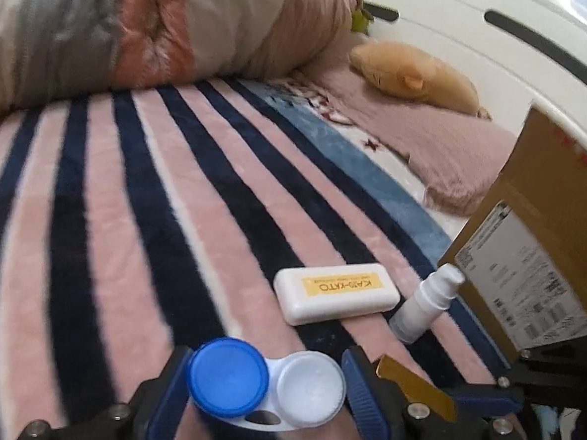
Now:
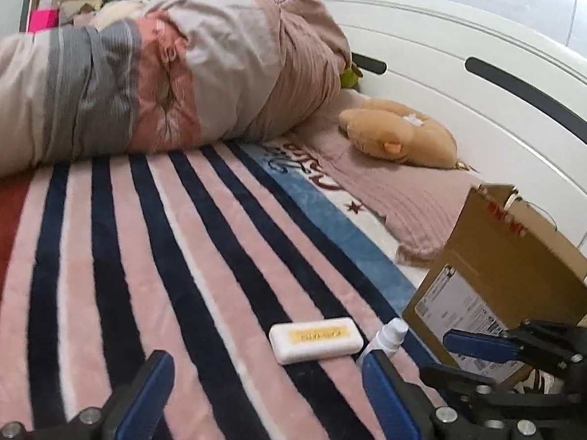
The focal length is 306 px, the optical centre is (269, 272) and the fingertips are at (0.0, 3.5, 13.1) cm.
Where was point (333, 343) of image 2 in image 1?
[361, 296]
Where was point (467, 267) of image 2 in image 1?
[526, 207]
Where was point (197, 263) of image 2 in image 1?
[180, 193]
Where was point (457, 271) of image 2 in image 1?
[513, 211]
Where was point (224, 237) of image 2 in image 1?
[216, 164]
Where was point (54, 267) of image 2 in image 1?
[6, 209]
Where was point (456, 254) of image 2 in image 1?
[512, 189]
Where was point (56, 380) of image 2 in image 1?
out of view
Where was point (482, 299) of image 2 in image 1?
[542, 249]
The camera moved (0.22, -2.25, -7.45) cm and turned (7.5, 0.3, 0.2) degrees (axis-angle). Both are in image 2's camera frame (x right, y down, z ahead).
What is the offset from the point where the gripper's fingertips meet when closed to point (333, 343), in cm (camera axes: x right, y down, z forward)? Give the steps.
Same point in image 1: (361, 296)
Lens distortion: small
Without the rotation = (361, 296) rotated by (-7.5, -0.3, -0.2) degrees = (361, 337)
Disparity in x = 361 - 333 = 28 px
Pixels from centre = 361 - 269 = 92 px
Depth = (focal length · move right - pixels from centre · move ahead) / disparity = (306 · 0.22 - 92 · (-7.45)) / 28 = (67.32 - (-685.4)) / 28 = 752.72 / 28 = 26.9 cm
Right of the camera ≈ 5.8 cm
Down from the camera ≈ 6.4 cm
From the fingertips = (right, down, depth) - fingertips = (5.8, 6.4, 26.9) - (0.0, 3.5, 13.1) = (5.8, 2.9, 13.8) cm
Between the fingers? no
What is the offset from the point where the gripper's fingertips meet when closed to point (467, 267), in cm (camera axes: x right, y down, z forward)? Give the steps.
Same point in image 1: (526, 207)
Lens distortion: too large to triangulate
Depth ≈ 23.9 cm
Right of the camera ≈ 18.4 cm
Down from the camera ≈ -0.5 cm
From the fingertips = (right, down, depth) - fingertips = (18.4, -0.5, 23.9) - (0.0, 3.5, 13.1) = (18.4, -4.0, 10.8) cm
Between the fingers? no
